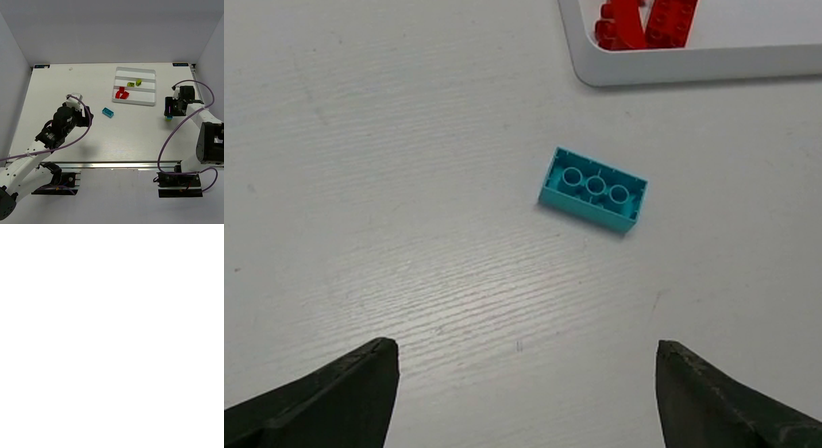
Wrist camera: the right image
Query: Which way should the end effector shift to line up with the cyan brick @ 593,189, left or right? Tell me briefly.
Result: right
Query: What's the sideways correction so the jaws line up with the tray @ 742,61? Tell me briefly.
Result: 15.0 centimeters to the right or so.
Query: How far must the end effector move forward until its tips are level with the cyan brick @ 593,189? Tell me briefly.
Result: Around 19.2 centimeters forward.
